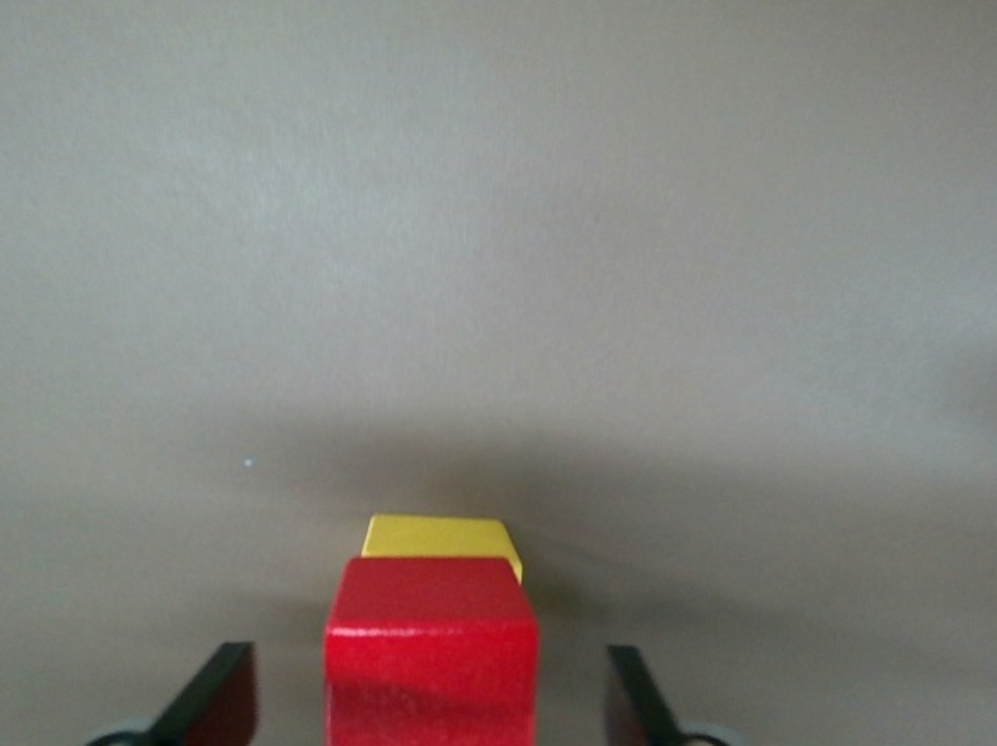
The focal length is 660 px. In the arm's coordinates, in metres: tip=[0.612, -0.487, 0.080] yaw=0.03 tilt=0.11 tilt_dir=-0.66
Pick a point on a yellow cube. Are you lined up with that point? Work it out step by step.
Yellow cube: at (442, 537)
Going straight down, the gripper lands at: (430, 665)
Error right in the image ~ 0.006 m
Error up in the image ~ 0.010 m
Image right, in the arm's axes = (cos(yaw), sin(yaw)) = (cos(0.03), sin(0.03)) = (1.000, 0.030)
Image up, in the arm's axes = (-sin(yaw), cos(yaw)) = (-0.030, 1.000)
Move = error right * image right + error up * image up = 0.006 * (1.000, 0.030) + 0.010 * (-0.030, 1.000) = (0.006, 0.010) m
Goal = tip + move = (0.612, -0.487) + (0.006, 0.010) = (0.618, -0.477) m
Length of the move = sqrt(0.006**2 + 0.010**2) = 0.012 m
Lined up (within 0.02 m)? 0.012 < 0.02, so yes
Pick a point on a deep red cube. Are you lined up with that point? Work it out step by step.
Deep red cube: at (428, 699)
Going straight down, the gripper lands at: (430, 665)
Error right in the image ~ 0.000 m
Error up in the image ~ -0.004 m
Image right, in the arm's axes = (cos(yaw), sin(yaw)) = (cos(0.03), sin(0.03)) = (1.000, 0.030)
Image up, in the arm's axes = (-sin(yaw), cos(yaw)) = (-0.030, 1.000)
Move = error right * image right + error up * image up = 0.000 * (1.000, 0.030) + (-0.004) * (-0.030, 1.000) = (0.000, -0.004) m
Goal = tip + move = (0.612, -0.487) + (0.000, -0.004) = (0.612, -0.491) m
Length of the move = sqrt(0.000**2 + (-0.004)**2) = 0.004 m
Lined up (within 0.02 m)? 0.004 < 0.02, so yes
